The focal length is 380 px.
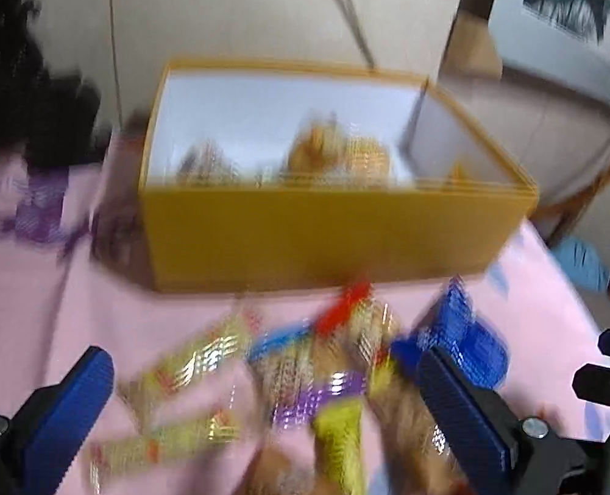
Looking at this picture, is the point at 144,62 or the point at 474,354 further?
the point at 144,62

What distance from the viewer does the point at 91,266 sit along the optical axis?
289mm

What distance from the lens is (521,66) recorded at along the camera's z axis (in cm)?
50.6

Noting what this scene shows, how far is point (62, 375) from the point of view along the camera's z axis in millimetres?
215

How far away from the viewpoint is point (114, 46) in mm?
367

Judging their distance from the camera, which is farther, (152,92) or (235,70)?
(152,92)

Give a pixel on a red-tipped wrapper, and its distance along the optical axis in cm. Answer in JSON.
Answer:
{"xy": [347, 302], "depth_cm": 29.2}

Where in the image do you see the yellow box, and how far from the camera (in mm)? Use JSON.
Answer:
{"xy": [325, 238], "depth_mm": 267}

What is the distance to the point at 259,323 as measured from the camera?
0.279 meters

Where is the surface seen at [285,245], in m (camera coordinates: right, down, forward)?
(-0.014, -0.001, 0.265)

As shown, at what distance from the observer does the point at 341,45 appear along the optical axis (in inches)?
17.94

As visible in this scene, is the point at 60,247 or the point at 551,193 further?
the point at 551,193

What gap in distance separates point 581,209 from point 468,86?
0.485 m

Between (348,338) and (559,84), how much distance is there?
28.29 inches

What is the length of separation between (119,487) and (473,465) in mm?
216

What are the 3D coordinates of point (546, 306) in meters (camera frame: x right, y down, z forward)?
(0.278, 0.067, 0.360)

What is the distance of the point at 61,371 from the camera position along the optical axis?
217mm

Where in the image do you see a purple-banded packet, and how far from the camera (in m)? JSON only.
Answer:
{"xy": [319, 397], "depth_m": 0.239}

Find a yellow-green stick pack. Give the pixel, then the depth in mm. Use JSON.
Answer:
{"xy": [350, 492], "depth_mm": 192}

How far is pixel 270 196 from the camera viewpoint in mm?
228

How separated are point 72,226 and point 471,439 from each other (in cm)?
37.2
